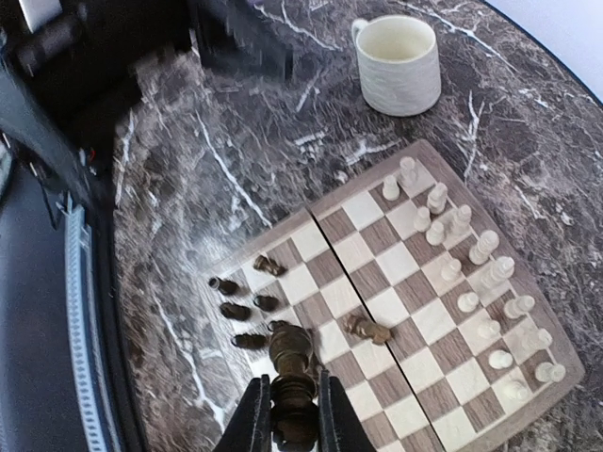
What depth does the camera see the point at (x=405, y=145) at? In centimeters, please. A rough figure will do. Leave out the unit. 34
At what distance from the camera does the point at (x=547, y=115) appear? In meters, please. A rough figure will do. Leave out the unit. 0.30
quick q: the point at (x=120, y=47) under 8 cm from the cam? nope
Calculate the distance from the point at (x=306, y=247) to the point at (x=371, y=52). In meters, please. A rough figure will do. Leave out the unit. 0.25
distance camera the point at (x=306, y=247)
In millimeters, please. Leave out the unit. 309
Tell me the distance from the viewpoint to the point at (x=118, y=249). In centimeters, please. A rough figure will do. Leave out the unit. 43
